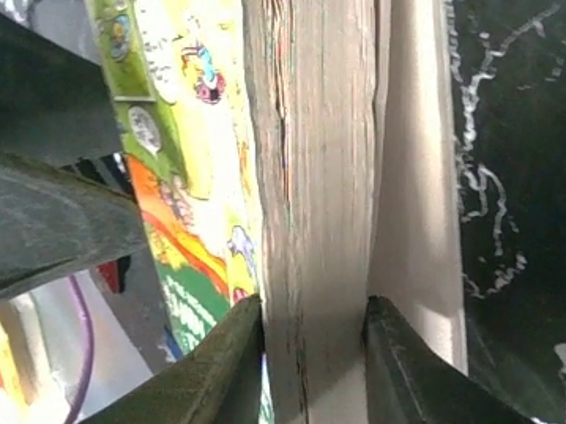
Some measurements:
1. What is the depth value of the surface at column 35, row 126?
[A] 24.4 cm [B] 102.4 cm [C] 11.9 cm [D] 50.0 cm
[A]
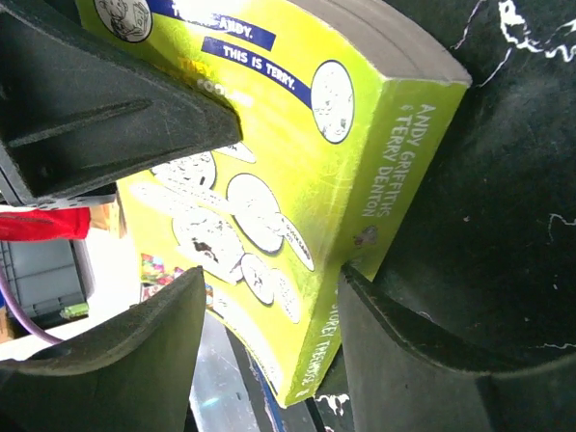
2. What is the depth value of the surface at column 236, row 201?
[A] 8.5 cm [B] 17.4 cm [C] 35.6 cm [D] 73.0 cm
[B]
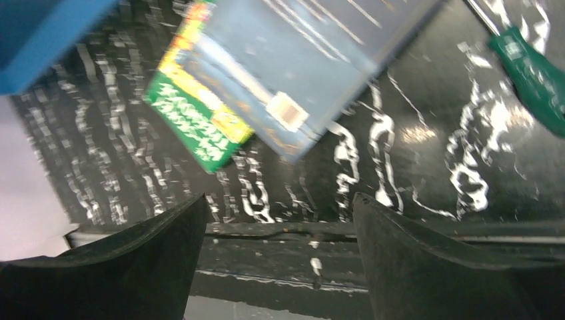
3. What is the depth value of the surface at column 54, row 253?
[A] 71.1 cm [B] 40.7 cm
[A]
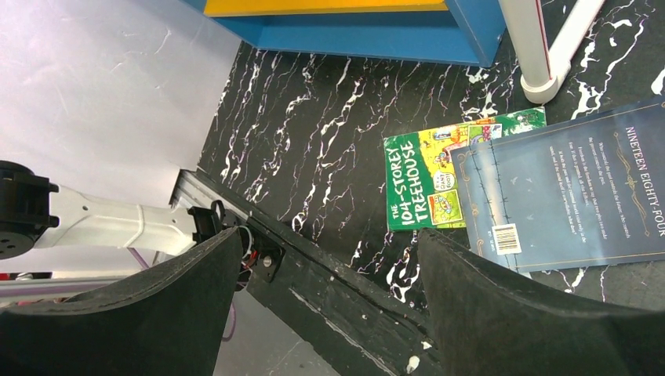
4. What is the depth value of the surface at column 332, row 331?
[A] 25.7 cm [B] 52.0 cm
[B]
